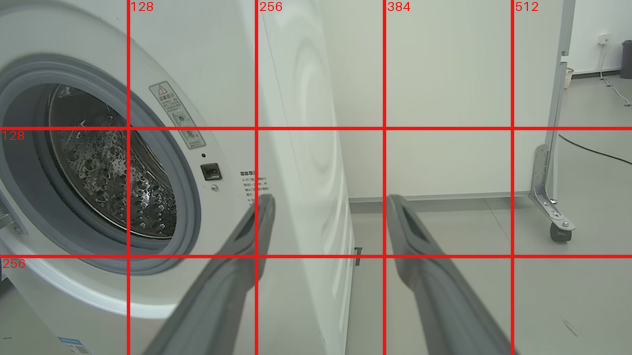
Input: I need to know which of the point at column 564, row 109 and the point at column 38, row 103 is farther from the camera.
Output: The point at column 564, row 109
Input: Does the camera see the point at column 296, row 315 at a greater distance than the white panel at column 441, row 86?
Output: No
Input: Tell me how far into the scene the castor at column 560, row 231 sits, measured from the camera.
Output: 70.0cm
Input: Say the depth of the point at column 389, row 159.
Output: 87.1cm
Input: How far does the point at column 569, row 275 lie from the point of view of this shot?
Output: 62.3cm
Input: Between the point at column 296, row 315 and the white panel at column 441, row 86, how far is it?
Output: 66.2cm
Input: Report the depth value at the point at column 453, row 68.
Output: 71.1cm
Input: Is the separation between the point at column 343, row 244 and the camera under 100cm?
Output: Yes
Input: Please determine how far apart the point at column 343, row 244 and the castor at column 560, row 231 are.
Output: 57.2cm
